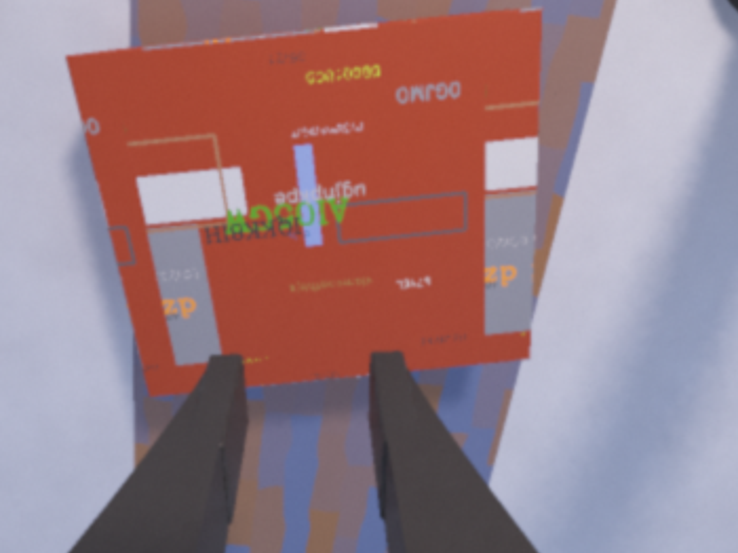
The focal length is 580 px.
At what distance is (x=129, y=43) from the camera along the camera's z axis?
0.280m

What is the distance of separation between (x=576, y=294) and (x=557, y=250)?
0.033 metres

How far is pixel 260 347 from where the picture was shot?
0.916 feet

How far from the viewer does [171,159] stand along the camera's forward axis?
239 mm

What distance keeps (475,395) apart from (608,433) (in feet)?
0.323

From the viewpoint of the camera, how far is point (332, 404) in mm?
378

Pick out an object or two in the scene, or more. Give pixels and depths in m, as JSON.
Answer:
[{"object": "box", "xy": [321, 195], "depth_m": 0.252}]

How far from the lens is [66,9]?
271mm

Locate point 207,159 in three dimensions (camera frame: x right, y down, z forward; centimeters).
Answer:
(-6.8, -5.0, 24.1)

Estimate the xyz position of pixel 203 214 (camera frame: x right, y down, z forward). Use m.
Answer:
(-0.073, -0.027, 0.250)

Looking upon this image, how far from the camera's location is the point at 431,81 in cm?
23.7

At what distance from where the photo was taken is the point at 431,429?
11.0 centimetres

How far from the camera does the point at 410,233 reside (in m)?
0.263
